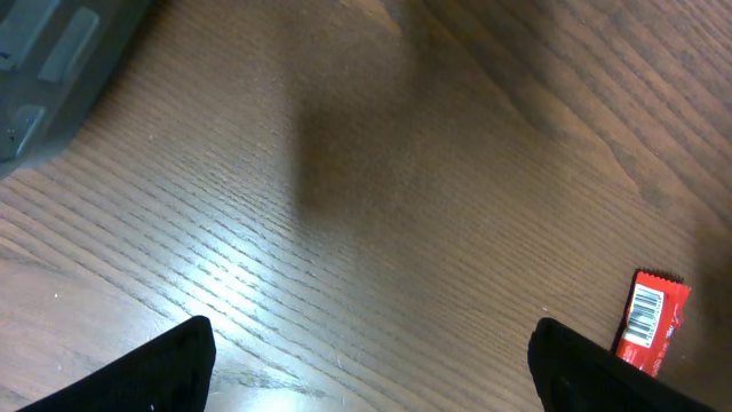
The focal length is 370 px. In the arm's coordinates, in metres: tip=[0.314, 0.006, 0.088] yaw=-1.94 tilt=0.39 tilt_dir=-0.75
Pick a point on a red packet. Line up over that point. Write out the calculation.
Red packet: at (654, 310)
Spot straight below the gripper: (337, 251)
Error right in the image ≈ 0.190 m
Error up in the image ≈ -0.039 m
Image right, in the arm's axes = (cos(yaw), sin(yaw)) = (cos(-1.94), sin(-1.94)) = (-0.361, -0.933)
Image up, in the arm's axes = (-sin(yaw), cos(yaw)) = (0.933, -0.361)
Move = error right × image right + error up × image up = 0.190 × (-0.361, -0.933) + (-0.039) × (0.933, -0.361) = (-0.105, -0.163) m
Target = tip + move = (0.314, 0.006) + (-0.105, -0.163) = (0.209, -0.157) m
Length of the move = √((-0.105)² + (-0.163)²) = 0.194 m
Lined up already (within 0.02 m)? 0.194 ≥ 0.02, so no
